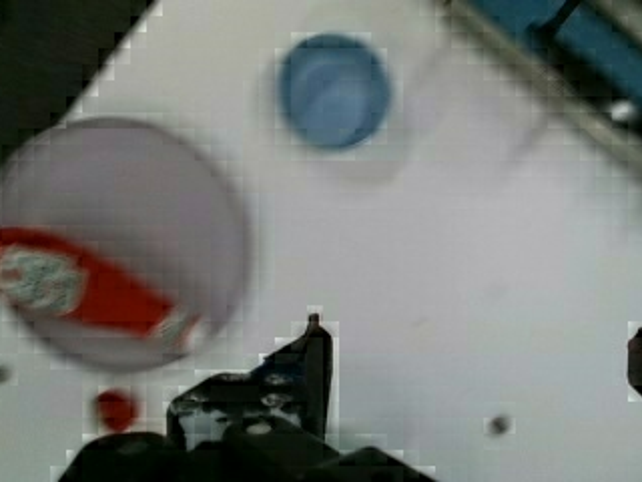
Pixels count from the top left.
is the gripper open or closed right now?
it looks open
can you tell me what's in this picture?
a blurry view from above of a white table with a red bottle on a greyish plate, a round blue object, part of a blue item in the corner and a black gripper at the bottom.
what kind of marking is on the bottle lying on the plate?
a pale label with dark markings
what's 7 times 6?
42
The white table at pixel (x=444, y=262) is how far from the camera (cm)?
approximately 59.7 centimeters
